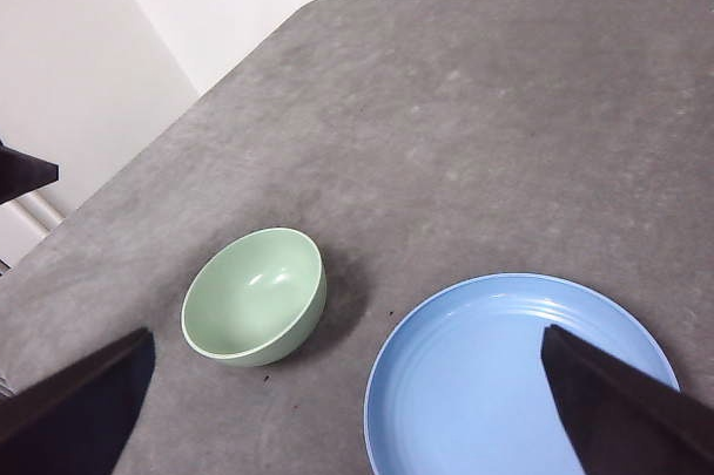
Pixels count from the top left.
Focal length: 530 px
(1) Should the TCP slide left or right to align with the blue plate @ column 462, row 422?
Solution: right
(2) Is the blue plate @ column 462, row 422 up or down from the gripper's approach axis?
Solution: down
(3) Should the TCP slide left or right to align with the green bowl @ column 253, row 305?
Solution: left
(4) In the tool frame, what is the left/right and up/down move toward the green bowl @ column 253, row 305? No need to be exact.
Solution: left: 4 inches / down: 8 inches
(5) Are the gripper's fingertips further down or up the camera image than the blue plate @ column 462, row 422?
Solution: up
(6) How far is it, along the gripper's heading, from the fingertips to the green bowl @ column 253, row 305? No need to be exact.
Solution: 14 inches
